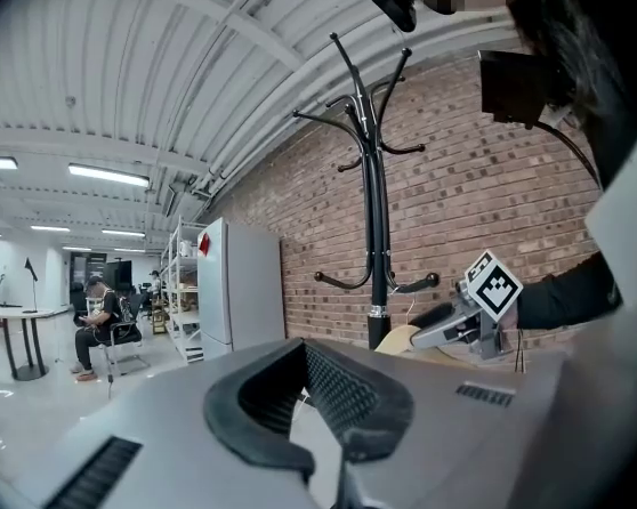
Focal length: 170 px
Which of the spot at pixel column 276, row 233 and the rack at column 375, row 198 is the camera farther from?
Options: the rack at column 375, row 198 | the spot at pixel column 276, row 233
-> the spot at pixel column 276, row 233
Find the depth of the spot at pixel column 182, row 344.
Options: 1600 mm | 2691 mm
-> 1600 mm
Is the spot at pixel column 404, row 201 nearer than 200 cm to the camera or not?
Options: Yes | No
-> Yes
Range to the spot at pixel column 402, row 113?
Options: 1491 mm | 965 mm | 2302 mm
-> 965 mm
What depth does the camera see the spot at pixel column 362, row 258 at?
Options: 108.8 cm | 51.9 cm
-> 108.8 cm
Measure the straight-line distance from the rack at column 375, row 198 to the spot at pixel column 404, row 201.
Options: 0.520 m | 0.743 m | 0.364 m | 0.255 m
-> 0.743 m
